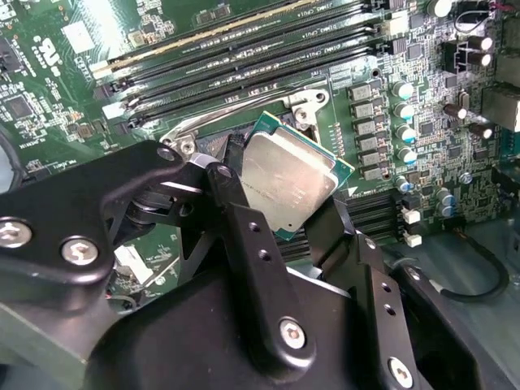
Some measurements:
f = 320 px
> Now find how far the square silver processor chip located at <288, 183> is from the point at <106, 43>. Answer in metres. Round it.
0.12 metres
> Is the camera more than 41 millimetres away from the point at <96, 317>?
yes
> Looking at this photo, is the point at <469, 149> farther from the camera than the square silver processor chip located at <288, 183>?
yes
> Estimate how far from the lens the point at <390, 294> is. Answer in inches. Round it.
4 inches
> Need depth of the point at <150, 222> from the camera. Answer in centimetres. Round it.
10 centimetres
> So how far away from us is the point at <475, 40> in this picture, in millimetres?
162 millimetres
